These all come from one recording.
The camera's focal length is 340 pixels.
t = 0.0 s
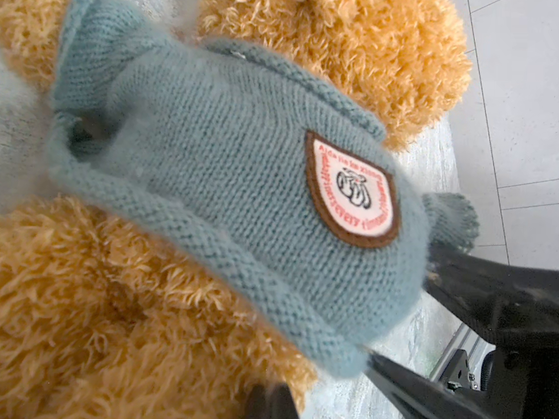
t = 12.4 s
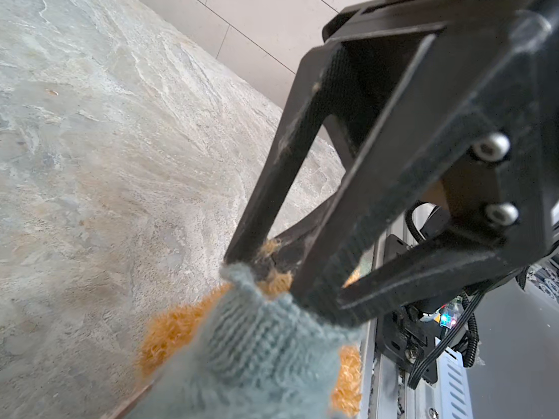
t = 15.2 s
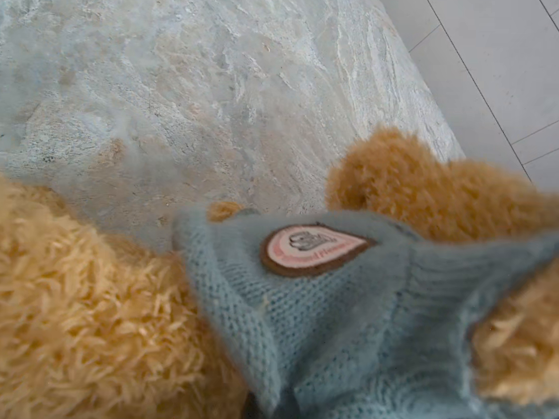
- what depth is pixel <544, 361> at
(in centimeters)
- About 7 cm.
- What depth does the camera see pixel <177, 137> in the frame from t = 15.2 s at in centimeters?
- About 28 cm.
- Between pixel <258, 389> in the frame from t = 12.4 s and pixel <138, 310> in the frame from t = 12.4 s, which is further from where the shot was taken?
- Pixel <138, 310> in the frame from t = 12.4 s.
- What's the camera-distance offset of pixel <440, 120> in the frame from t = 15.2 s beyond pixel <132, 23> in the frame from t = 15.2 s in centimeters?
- About 29 cm.
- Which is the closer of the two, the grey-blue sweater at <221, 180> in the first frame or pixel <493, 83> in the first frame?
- The grey-blue sweater at <221, 180> in the first frame.
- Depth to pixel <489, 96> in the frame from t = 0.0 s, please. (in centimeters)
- About 62 cm.
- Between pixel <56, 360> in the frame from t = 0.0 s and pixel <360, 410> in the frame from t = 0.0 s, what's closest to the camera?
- Pixel <56, 360> in the frame from t = 0.0 s.
